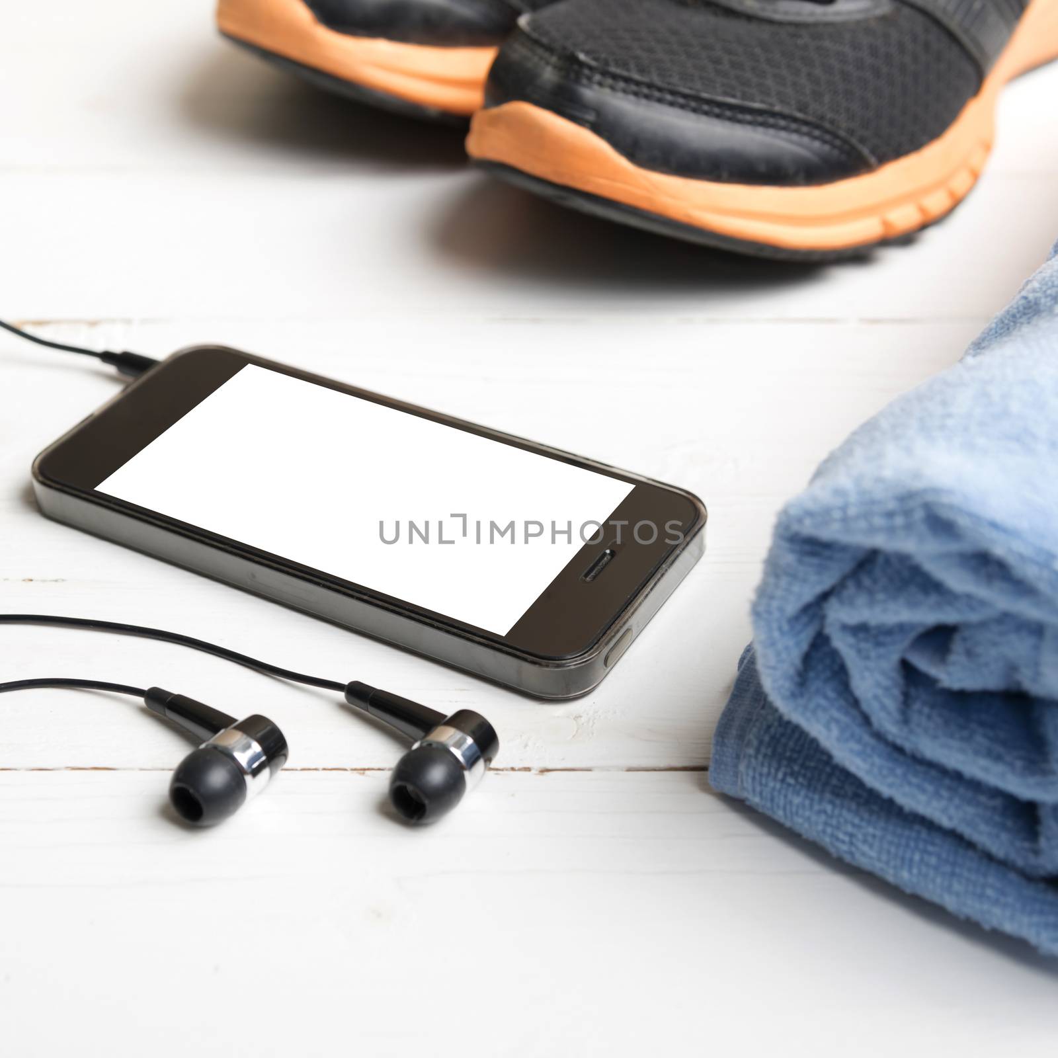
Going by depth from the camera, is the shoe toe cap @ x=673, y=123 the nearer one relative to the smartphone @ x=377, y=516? Nope.
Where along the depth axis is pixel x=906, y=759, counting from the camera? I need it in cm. Depth: 31.8 centimeters.
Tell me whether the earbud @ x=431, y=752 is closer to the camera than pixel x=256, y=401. Yep.
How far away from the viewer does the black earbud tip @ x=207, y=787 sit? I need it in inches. 13.4 inches from the camera.
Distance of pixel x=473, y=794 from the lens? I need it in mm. I'd estimate 355 millimeters.
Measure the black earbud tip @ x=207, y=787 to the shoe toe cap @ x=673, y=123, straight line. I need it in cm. Approximately 19.9 centimeters.
